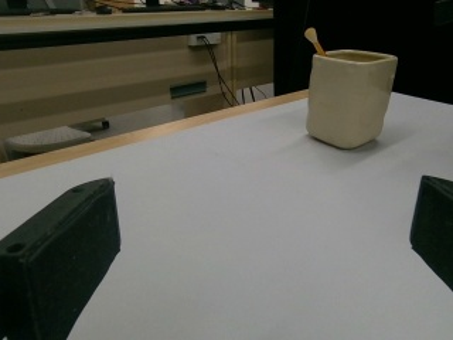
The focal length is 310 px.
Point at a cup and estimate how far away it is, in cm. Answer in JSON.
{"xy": [351, 78], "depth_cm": 34.2}
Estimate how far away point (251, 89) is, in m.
1.809
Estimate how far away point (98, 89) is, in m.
1.342
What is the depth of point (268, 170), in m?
0.345
